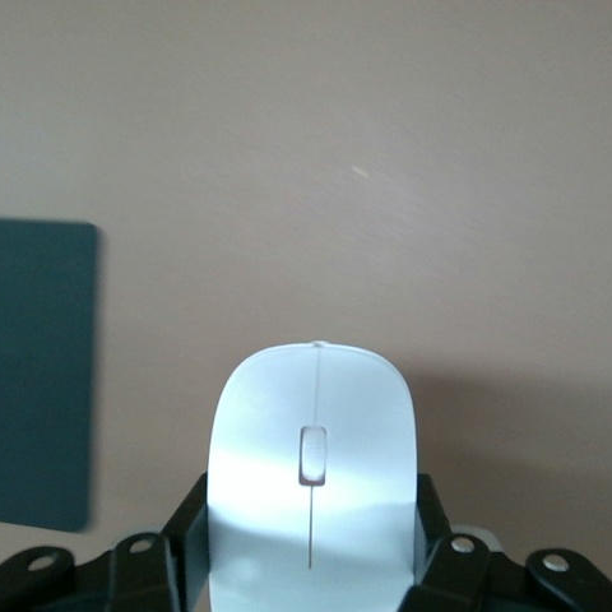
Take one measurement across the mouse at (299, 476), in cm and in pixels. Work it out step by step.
Physical size ≈ 5.8 cm
Edge pixels: (208, 476), (416, 476)
Size in pixels = 416 − 208 = 208 px
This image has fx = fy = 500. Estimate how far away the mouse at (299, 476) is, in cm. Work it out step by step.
Distance from the camera = focal length × physical size / size in pixels = 500 × 5.8 / 208 = 13.9 cm
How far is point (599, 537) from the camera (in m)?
0.285
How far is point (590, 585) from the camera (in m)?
0.097
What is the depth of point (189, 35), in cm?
30.3
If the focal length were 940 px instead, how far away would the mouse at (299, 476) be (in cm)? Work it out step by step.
Distance from the camera = focal length × physical size / size in pixels = 940 × 5.8 / 208 = 26.2 cm
